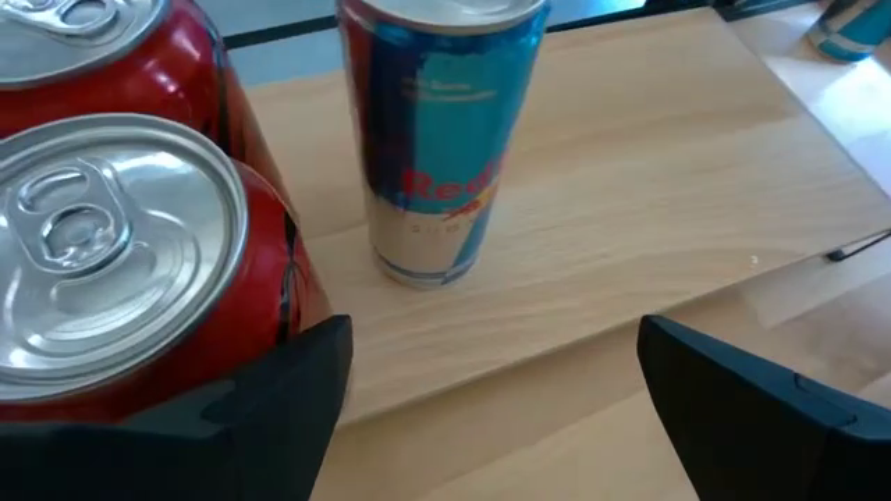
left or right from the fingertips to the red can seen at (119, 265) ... left
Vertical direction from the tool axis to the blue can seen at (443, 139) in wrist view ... up
